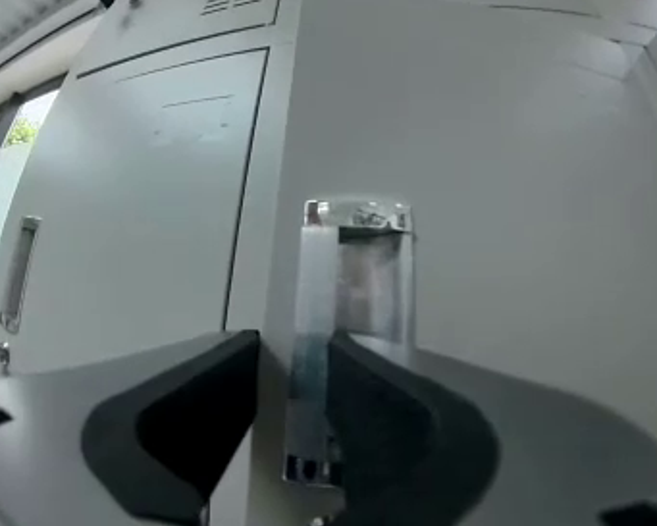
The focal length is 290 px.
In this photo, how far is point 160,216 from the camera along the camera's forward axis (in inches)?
6.63

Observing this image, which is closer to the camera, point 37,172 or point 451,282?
point 451,282

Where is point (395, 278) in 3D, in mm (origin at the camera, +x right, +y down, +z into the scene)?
(29, 7, 127)

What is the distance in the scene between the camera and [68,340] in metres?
0.17

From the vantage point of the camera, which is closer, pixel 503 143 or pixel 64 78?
pixel 503 143

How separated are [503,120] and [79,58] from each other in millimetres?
459

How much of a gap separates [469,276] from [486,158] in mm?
63

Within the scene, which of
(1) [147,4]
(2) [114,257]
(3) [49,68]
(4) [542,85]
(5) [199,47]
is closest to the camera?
(4) [542,85]

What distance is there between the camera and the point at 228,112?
0.572 feet

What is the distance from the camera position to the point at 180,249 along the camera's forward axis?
16.3cm

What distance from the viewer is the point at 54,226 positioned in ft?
0.60

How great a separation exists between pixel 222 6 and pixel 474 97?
9.80 inches

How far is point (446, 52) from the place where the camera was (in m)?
0.14

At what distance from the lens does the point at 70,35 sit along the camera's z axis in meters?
1.04

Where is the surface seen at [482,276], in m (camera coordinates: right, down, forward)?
(0.077, 0.009, 0.143)

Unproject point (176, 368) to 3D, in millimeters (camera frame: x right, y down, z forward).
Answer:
(-41, 31, 75)

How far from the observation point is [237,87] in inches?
6.95

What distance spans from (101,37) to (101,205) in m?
0.27

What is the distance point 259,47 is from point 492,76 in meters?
0.17

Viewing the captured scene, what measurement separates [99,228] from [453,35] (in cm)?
28.4

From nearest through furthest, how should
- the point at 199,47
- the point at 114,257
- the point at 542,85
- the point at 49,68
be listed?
1. the point at 542,85
2. the point at 114,257
3. the point at 199,47
4. the point at 49,68

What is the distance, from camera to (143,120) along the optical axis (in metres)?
0.19

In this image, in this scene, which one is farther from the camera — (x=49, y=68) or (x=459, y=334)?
(x=49, y=68)
